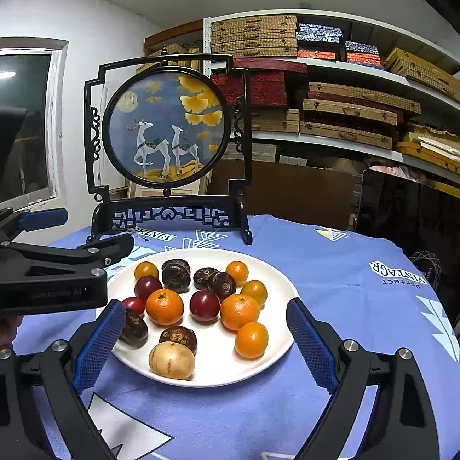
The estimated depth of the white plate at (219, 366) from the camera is 19.5 cm.
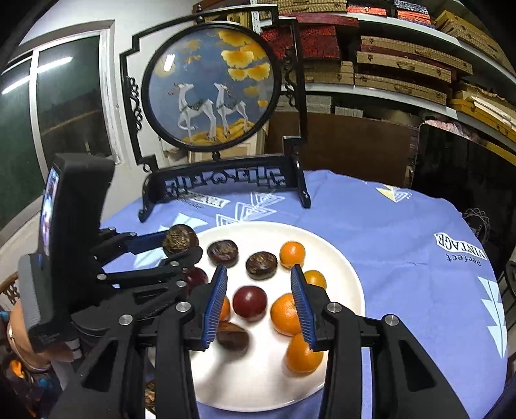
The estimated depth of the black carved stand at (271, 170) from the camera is 44.5 cm.
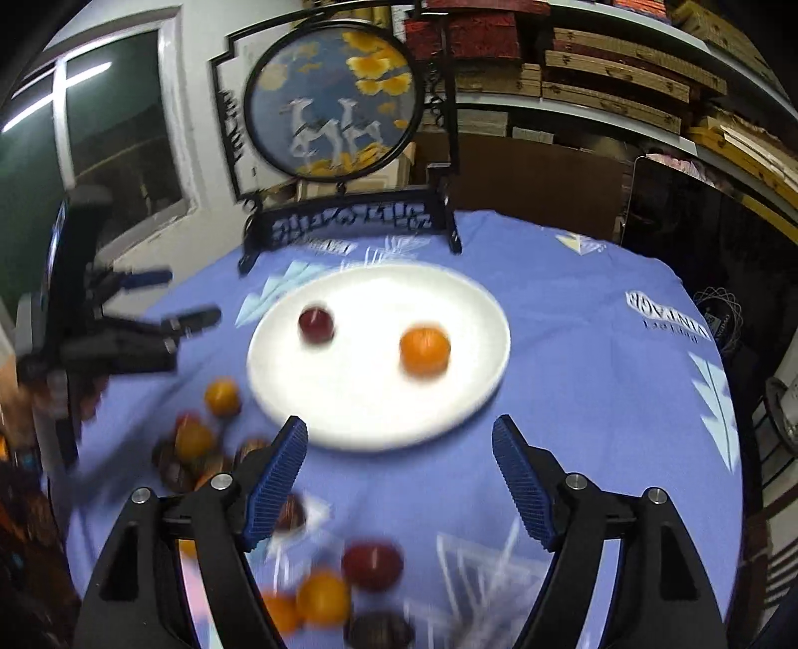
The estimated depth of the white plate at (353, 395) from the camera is 27.0 cm.
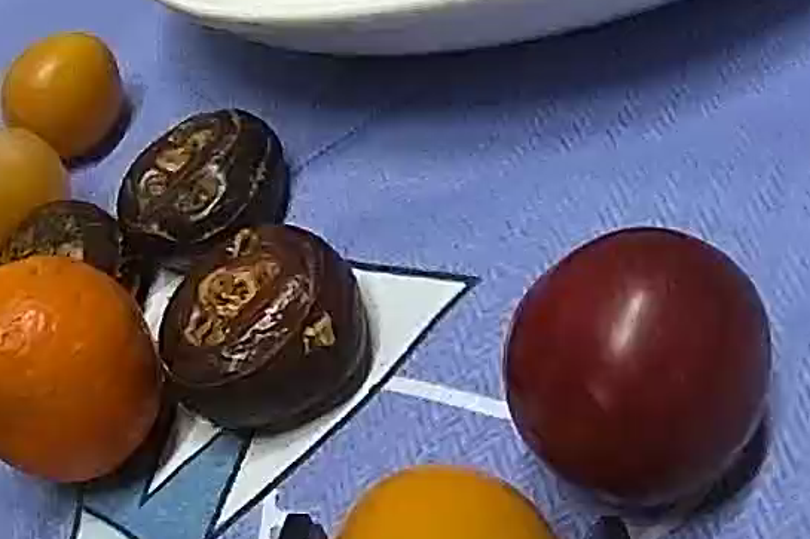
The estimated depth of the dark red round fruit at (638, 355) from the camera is 11.2 cm.
